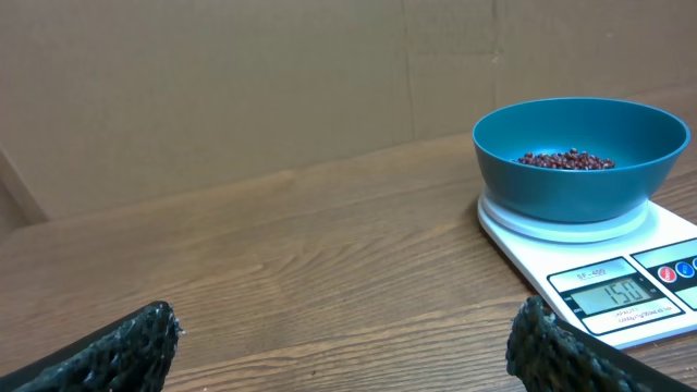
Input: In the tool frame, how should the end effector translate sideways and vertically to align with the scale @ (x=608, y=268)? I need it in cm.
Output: right by 20.5 and down by 10.1
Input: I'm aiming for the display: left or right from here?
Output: right
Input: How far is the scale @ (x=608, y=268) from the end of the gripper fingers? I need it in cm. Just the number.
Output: 27.6
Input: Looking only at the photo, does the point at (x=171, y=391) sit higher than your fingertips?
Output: no
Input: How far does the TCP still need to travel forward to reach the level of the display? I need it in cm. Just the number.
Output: 13.2
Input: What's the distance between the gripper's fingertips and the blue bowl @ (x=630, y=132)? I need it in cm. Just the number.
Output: 38.4
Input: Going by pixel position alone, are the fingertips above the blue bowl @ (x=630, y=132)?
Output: no
